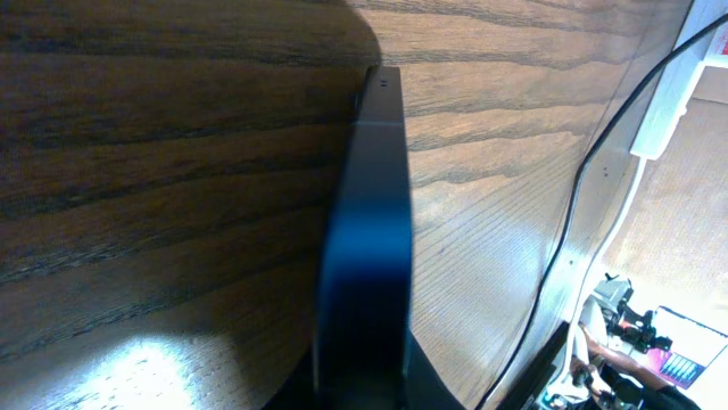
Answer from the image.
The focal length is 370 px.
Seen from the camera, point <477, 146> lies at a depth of 14.4 centimeters.
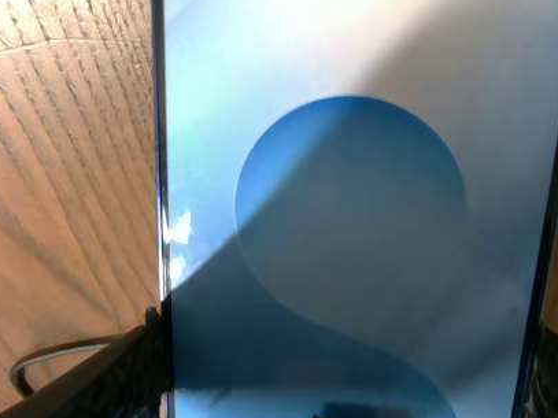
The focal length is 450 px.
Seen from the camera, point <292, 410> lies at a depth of 9.6 centimeters.
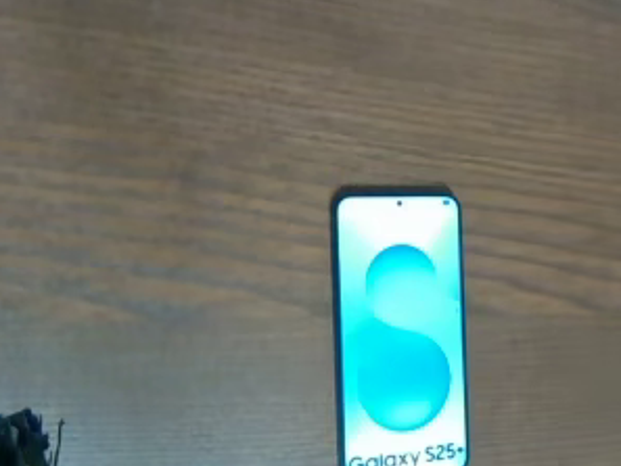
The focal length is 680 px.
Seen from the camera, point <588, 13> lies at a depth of 42.5 centimeters.
